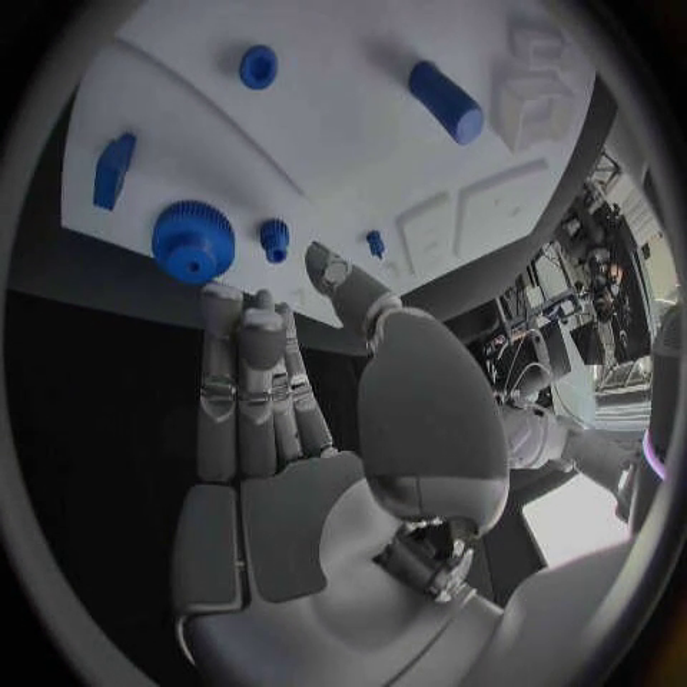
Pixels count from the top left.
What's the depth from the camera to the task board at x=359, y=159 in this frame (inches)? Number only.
4

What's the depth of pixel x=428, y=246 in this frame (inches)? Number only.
8

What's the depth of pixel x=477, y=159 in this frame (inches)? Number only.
4

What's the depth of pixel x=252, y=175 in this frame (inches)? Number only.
4

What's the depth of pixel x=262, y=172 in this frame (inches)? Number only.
4

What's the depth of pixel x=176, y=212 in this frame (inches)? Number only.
3

